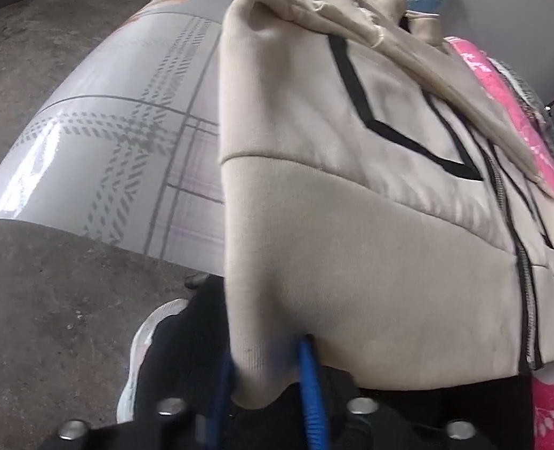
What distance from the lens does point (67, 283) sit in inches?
19.15

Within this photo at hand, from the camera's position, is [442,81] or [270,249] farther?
[442,81]

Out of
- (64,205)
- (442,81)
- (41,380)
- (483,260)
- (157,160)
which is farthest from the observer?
(41,380)

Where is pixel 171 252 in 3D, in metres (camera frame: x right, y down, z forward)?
(-0.032, 0.008, 0.095)

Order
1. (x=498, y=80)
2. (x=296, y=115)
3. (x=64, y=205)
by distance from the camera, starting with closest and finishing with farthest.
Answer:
(x=64, y=205) < (x=296, y=115) < (x=498, y=80)

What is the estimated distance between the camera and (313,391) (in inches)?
3.11

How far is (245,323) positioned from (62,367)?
0.514m

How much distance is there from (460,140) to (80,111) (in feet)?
0.873

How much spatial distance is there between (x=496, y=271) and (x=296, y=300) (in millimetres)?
145

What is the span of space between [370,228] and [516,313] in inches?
5.61

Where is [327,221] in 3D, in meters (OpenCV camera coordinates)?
(0.018, -0.001, 0.119)

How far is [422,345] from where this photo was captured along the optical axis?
4.99 inches

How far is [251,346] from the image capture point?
0.313ft

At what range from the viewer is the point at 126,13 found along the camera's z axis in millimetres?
946

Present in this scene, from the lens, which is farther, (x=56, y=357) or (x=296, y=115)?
(x=56, y=357)

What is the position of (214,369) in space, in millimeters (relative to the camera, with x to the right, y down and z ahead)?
(-18, 41, 86)

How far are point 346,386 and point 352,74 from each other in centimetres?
18.8

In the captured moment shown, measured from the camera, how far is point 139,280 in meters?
0.554

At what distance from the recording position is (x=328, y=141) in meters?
0.139

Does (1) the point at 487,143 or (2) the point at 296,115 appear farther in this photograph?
(1) the point at 487,143

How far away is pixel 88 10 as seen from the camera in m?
0.872

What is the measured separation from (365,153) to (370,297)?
73mm

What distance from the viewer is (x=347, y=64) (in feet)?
0.671
